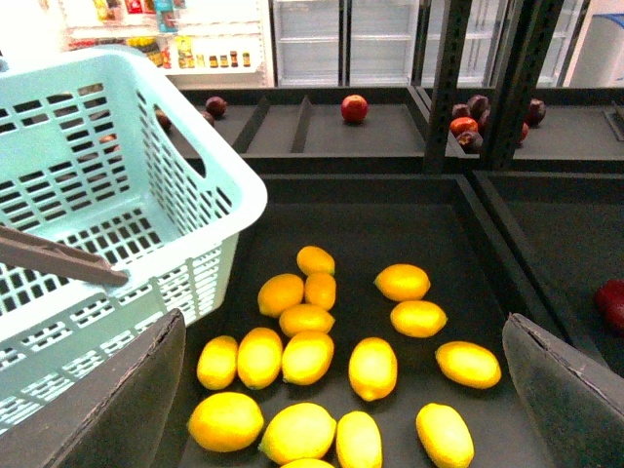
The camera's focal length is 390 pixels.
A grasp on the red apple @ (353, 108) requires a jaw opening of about 0.096 m.
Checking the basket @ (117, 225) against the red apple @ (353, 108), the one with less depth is the basket.
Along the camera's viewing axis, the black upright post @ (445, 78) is 0.822 m out.
